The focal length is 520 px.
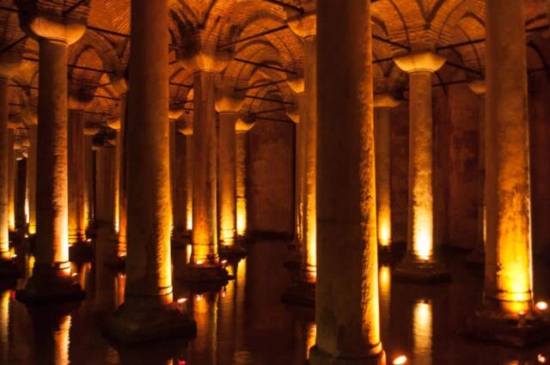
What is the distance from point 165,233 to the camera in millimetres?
7203

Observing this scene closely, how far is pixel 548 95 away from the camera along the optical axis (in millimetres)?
16250

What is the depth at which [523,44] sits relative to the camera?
24.1 ft

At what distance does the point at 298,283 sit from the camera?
32.2ft

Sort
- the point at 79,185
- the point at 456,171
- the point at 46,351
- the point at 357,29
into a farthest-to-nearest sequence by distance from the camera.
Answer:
the point at 456,171 > the point at 79,185 > the point at 46,351 > the point at 357,29

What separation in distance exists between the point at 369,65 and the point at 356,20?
1.39 feet

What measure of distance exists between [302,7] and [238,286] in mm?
5924

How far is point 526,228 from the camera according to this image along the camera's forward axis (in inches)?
283

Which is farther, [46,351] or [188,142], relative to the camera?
[188,142]

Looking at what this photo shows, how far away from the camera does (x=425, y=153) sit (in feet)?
40.5

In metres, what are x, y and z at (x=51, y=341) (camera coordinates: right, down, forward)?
(-3.06, 2.17, 7.16)

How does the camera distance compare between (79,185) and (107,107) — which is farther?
(107,107)

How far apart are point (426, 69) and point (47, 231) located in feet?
29.7

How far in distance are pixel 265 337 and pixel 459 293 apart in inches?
207

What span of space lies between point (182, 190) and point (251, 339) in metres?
20.3

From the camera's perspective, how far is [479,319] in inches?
292

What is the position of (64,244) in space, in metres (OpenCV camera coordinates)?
(-3.98, 1.17, 9.95)

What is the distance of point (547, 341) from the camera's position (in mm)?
7293

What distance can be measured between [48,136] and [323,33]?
6.83m

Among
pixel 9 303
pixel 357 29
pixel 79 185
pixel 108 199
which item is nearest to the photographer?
pixel 357 29

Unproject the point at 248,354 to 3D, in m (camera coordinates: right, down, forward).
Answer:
(-0.33, 2.14, 6.52)

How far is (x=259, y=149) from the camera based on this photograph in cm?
2548

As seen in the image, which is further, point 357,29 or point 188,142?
point 188,142
